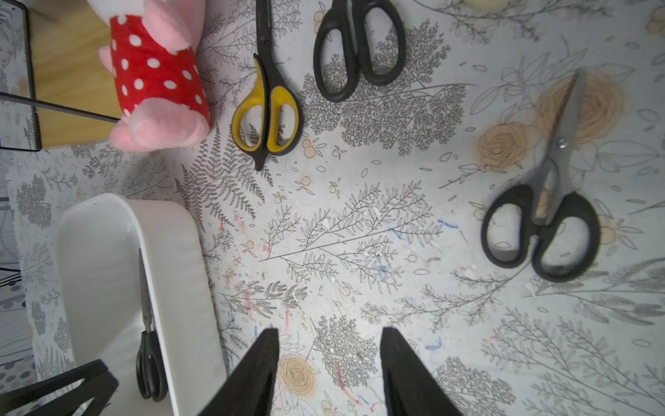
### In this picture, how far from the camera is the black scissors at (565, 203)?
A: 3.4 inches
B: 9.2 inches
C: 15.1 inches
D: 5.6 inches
D: 5.6 inches

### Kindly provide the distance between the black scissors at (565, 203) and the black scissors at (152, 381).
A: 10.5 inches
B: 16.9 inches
B: 16.9 inches

